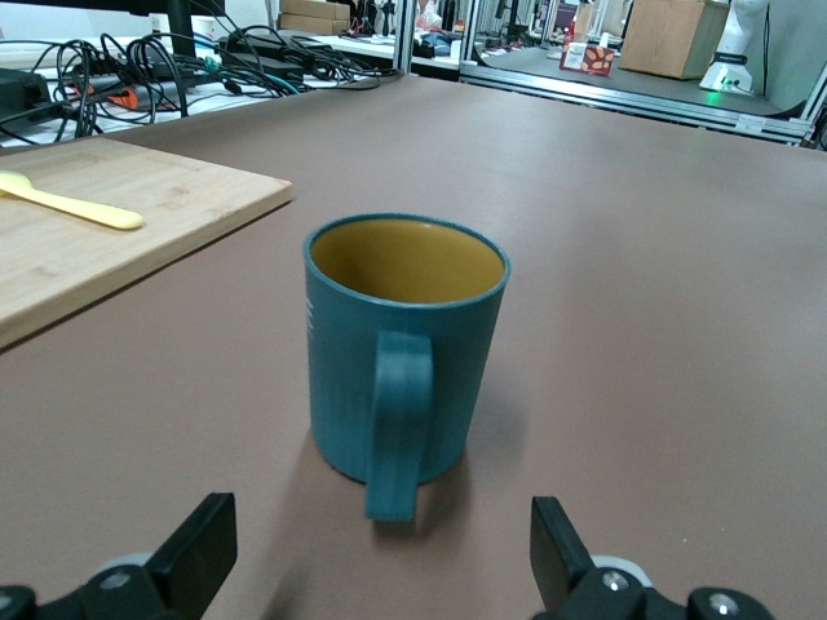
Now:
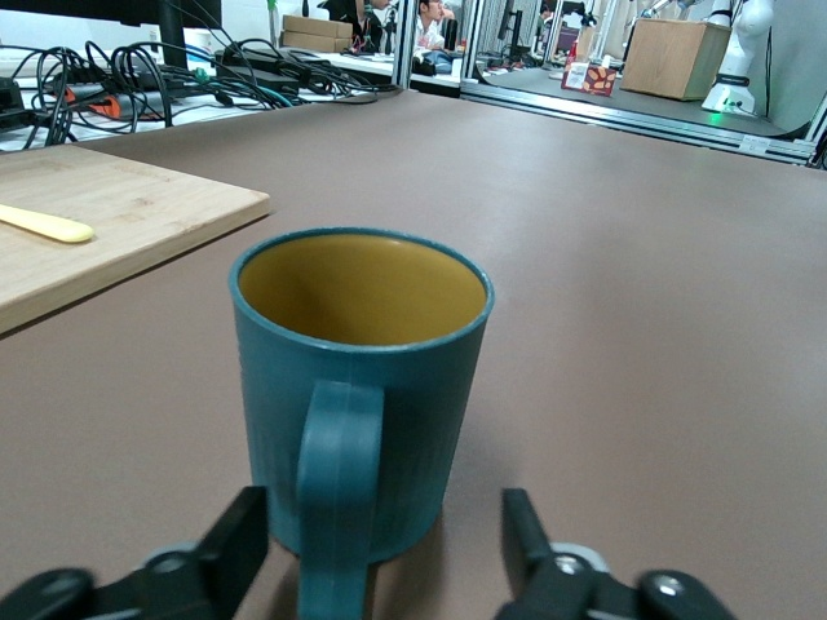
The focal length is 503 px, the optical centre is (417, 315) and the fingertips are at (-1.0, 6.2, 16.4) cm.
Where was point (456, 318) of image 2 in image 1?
[480, 285]
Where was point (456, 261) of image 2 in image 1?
[477, 240]
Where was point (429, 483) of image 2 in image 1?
[459, 419]
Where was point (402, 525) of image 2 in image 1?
[437, 452]
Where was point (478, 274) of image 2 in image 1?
[496, 250]
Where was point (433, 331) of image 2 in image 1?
[462, 294]
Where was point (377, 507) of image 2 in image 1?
[428, 426]
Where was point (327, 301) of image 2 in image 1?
[370, 274]
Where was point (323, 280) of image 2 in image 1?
[367, 257]
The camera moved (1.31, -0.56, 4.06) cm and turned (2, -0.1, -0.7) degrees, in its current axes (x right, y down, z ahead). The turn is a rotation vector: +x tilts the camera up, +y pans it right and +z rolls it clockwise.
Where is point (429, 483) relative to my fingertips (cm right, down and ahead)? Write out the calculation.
In image 1: (459, 419)
Lens distortion: small
Corrected for the turn = (459, 419) rotated by (-2, 0.1, 0.7) degrees = (459, 438)
Disparity in y = 438 − 483 = -45 px
Pixels from centre = 438 − 315 = 123 px
Depth = (focal length × move down − pixels from centre × move ahead) ÷ disparity = (503 × (-0.56) − 123 × 4.06) ÷ (-45) = (-281.68 − 499.38) ÷ (-45) = -781.06 ÷ (-45) = 17.4 cm
Right of the camera = (x − centre x) × depth ÷ focal length = (429 − 417) × 17.4 ÷ 503 = 0.4 cm
Down from the camera = (y − centre y) × depth ÷ focal length = (483 − 315) × 17.4 ÷ 503 = 5.8 cm
Offset = (right, down, depth) − fingertips = (0.4, 5.8, 17.4) − (-1.0, 6.2, 16.4) = (1.4, -0.4, 1.0) cm
If I closed now, would that point be between the fingertips? maybe
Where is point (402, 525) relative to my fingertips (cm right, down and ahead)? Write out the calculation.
In image 1: (437, 452)
Lens distortion: small
Corrected for the turn = (437, 452) rotated by (-2, 0.1, 0.7) degrees = (436, 471)
Disparity in y = 471 − 525 = -54 px
Pixels from centre = 471 − 315 = 156 px
Depth = (focal length × move down − pixels from centre × move ahead) ÷ disparity = (503 × (-0.56) − 156 × 4.06) ÷ (-54) = (-281.68 − 633.36) ÷ (-54) = -915.04 ÷ (-54) = 16.9 cm
Right of the camera = (x − centre x) × depth ÷ focal length = (402 − 417) × 16.9 ÷ 503 = -0.5 cm
Down from the camera = (y − centre y) × depth ÷ focal length = (525 − 315) × 16.9 ÷ 503 = 7.1 cm
Offset = (right, down, depth) − fingertips = (-0.5, 7.1, 16.9) − (-1.0, 6.2, 16.4) = (0.5, 0.9, 0.5) cm
If I closed now, would that point be between the fingertips? yes
